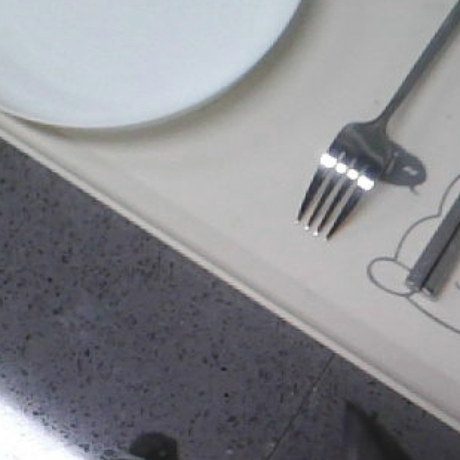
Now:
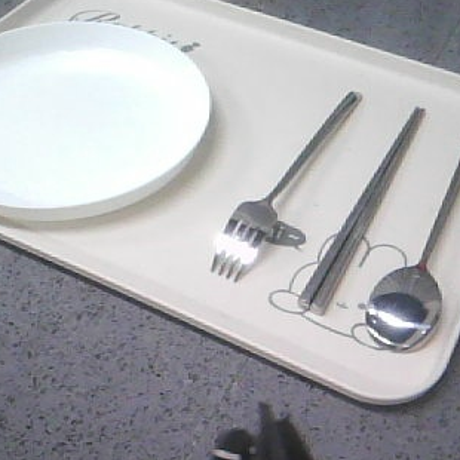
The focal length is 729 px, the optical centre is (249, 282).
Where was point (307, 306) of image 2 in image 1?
[417, 289]
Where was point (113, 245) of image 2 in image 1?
[173, 170]
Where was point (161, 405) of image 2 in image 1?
[224, 411]
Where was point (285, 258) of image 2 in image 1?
[396, 206]
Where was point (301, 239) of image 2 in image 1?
[421, 175]
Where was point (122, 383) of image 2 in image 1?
[180, 376]
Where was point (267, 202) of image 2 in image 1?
[382, 123]
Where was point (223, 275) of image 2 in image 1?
[312, 229]
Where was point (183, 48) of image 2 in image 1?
out of view
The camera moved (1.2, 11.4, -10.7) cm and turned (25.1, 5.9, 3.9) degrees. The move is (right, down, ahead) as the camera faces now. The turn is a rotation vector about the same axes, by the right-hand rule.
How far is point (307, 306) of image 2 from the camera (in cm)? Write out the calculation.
Match in image 1: (417, 289)
Lens distortion: small
Without the rotation = (417, 289) rotated by (-25.1, -5.9, -3.9) degrees = (363, 618)
Parallax in y = 618 - 306 = 312 px
Pixels from centre = 618 - 282 = 336 px
Depth = (focal length * move down - pixels from centre * move ahead) / parallax = (729 * 11.4 - 336 * (-10.7)) / 312 = (8310.6 - (-3595.2)) / 312 = 11905.8 / 312 = 38.2 cm
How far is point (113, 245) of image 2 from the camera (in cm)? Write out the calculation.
Match in image 1: (173, 170)
Lens distortion: small
Without the rotation = (173, 170) rotated by (-25.1, -5.9, -3.9) degrees = (95, 506)
Parallax in y = 506 - 245 = 261 px
Pixels from centre = 506 - 282 = 224 px
Depth = (focal length * move down - pixels from centre * move ahead) / parallax = (729 * 11.4 - 224 * (-10.7)) / 261 = (8310.6 - (-2396.8)) / 261 = 10707.4 / 261 = 41.0 cm
